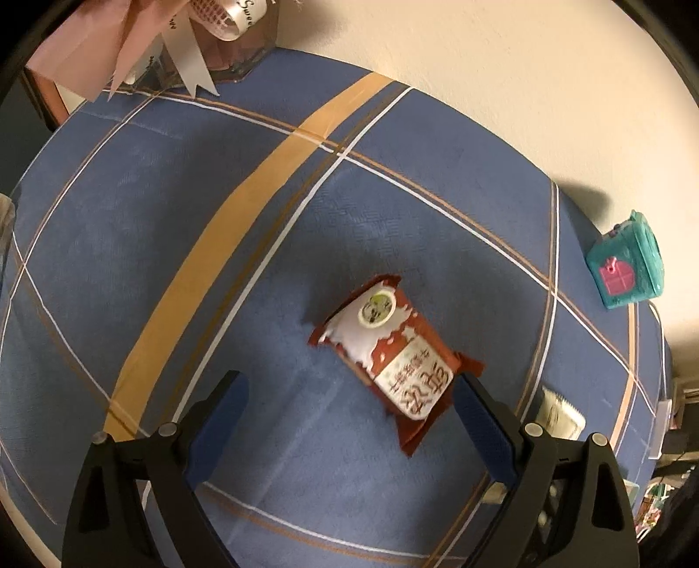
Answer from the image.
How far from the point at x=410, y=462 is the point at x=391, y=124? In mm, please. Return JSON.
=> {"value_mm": 252}
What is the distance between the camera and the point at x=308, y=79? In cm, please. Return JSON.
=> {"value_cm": 19.8}
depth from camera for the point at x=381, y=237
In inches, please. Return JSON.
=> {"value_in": 6.4}
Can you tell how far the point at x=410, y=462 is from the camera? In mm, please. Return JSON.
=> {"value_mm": 133}
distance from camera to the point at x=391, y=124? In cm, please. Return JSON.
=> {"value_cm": 19.3}
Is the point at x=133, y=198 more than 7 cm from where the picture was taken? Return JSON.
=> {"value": true}
